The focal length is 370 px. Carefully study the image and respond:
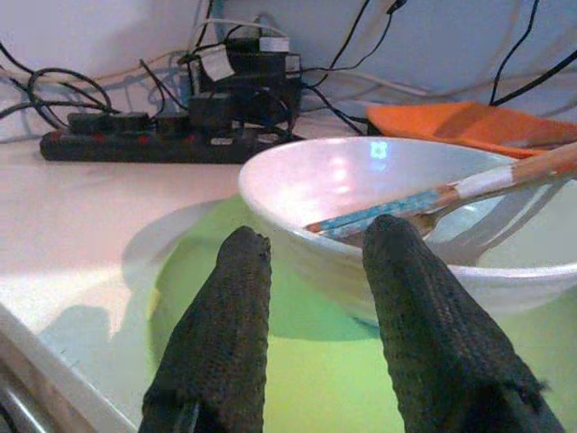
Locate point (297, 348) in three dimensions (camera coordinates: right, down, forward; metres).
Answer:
(0.003, 0.058, 0.159)

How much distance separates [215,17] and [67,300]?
2.094 feet

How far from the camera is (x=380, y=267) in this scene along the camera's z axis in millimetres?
84

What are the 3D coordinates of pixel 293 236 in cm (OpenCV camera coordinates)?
(0.1, 0.7, 12.7)

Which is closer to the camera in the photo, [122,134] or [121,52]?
[122,134]

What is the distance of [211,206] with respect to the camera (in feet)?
1.016

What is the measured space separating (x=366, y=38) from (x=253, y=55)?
0.562 feet

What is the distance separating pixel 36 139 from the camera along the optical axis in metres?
0.480

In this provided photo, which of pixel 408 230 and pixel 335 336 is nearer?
pixel 408 230

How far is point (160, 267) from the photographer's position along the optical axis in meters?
0.224

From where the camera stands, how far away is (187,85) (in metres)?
0.625

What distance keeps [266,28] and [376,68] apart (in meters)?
0.208

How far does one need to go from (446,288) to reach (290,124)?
42.7 centimetres

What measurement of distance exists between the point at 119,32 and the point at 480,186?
580mm

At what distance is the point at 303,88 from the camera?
61.4 centimetres

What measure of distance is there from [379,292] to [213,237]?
0.554 feet

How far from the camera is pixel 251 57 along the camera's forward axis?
55.2 centimetres

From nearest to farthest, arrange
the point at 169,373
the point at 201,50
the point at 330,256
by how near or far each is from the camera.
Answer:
the point at 169,373, the point at 330,256, the point at 201,50

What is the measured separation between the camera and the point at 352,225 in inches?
7.71

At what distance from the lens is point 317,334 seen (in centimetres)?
16.7

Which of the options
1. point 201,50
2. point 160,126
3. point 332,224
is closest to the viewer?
point 332,224

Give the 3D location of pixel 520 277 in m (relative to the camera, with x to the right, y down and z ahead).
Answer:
(0.068, 0.018, 0.107)

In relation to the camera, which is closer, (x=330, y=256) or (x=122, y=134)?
(x=330, y=256)
